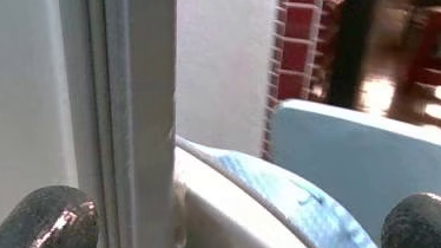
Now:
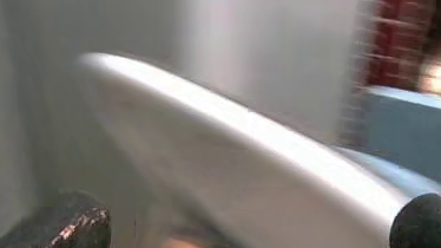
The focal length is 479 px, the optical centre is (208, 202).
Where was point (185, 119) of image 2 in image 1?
hidden
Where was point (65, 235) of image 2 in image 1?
on the gripper
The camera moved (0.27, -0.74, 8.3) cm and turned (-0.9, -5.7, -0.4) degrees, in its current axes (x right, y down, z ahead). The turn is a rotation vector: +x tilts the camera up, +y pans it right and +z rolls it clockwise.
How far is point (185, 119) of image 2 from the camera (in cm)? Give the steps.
Match in image 1: hidden, so can't triangulate
Depth ≈ 24.2 cm
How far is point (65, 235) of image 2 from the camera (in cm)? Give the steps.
Match in image 1: it moves with the camera, so can't triangulate
Depth ≈ 8.0 cm
